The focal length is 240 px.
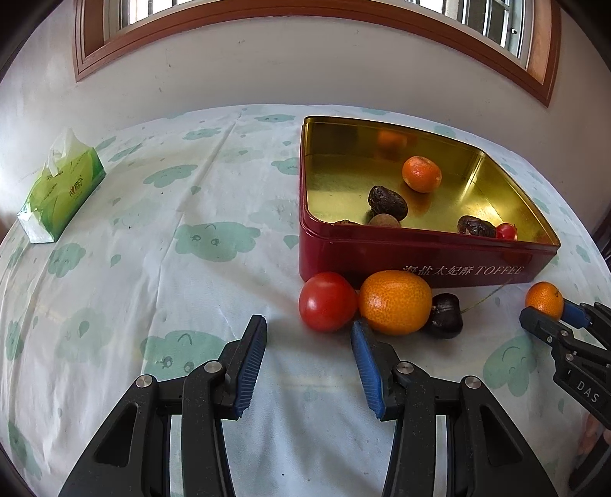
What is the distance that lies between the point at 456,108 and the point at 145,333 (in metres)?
0.79

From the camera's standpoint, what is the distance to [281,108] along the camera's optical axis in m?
0.39

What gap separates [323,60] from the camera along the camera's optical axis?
43.3cm

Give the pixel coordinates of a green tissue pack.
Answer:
[61, 188]

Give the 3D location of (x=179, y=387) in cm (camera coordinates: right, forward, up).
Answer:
(-4.5, 6.5, -4.9)

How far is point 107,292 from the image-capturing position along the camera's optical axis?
130 millimetres

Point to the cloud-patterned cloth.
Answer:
(171, 269)

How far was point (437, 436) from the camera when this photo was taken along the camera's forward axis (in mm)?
81

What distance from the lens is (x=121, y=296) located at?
0.13 m

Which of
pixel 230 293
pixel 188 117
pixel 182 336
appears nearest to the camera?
pixel 182 336

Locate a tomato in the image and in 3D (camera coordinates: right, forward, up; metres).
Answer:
(326, 300), at (0.010, 0.114, -0.025)

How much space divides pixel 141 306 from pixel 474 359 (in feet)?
0.72

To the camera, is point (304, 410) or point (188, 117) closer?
point (304, 410)

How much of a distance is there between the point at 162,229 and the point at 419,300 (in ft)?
0.63

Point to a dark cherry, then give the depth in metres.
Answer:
(446, 317), 0.112 metres

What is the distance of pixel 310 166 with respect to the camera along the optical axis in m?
0.24

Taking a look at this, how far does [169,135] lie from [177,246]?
0.29 meters

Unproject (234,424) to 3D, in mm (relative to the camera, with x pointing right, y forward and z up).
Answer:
(-35, 89, -85)

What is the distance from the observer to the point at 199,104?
19.44 inches

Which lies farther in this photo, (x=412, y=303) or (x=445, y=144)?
(x=445, y=144)

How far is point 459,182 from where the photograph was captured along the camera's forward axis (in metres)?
0.25
